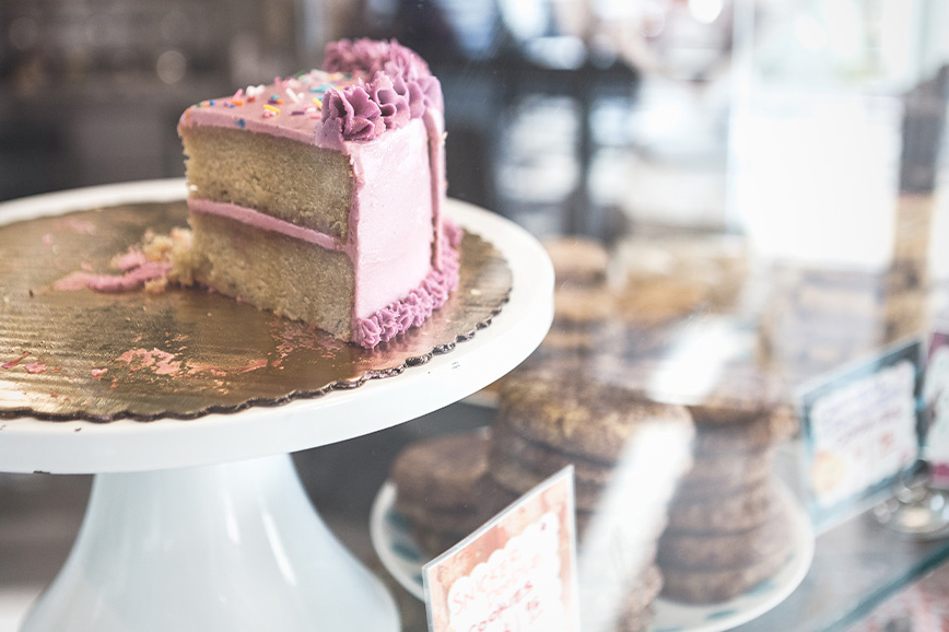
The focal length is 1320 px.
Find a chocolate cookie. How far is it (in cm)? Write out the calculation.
Location: (595, 419)
Edges: (501, 401), (691, 439)
Size in the image = √((691 - 501)² + (439 - 401)²) = 194 px
Physical size ≈ 9.0 cm
Depth = focal length × physical size / size in the image = 1320 × 9.0 / 194 = 61.2 cm
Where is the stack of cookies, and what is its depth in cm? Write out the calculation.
Location: (726, 507)
Edges: (704, 601), (750, 409)
Size in the image = √((750 - 704)² + (601 - 409)²) = 197 px
Physical size ≈ 9.2 cm
Depth = focal length × physical size / size in the image = 1320 × 9.2 / 197 = 61.6 cm
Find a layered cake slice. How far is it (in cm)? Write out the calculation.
Location: (327, 192)
Edges: (303, 74), (355, 341)
Size in the image = √((355 - 303)² + (341 - 74)²) = 272 px
Physical size ≈ 11.6 cm
Depth = focal length × physical size / size in the image = 1320 × 11.6 / 272 = 56.3 cm
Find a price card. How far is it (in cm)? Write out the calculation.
Location: (860, 431)
Edges: (819, 527), (902, 343)
Size in the image = √((902 - 819)² + (527 - 343)²) = 202 px
Physical size ≈ 10.2 cm
Depth = focal length × physical size / size in the image = 1320 × 10.2 / 202 = 66.7 cm
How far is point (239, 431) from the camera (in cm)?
45.4
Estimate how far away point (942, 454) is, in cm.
70.7
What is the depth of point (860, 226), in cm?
78.6
